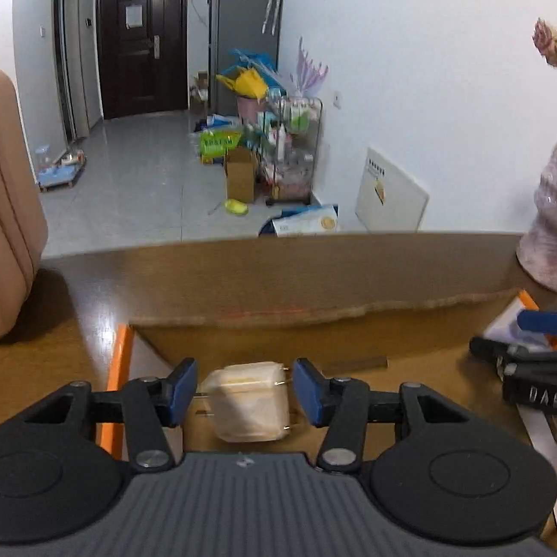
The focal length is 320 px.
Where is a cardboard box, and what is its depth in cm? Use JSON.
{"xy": [306, 337], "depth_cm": 20.7}
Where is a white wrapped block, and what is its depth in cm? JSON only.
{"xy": [247, 403], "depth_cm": 17.7}
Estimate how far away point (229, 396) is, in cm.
17.8
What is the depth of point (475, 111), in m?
0.616
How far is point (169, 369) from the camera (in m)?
0.212
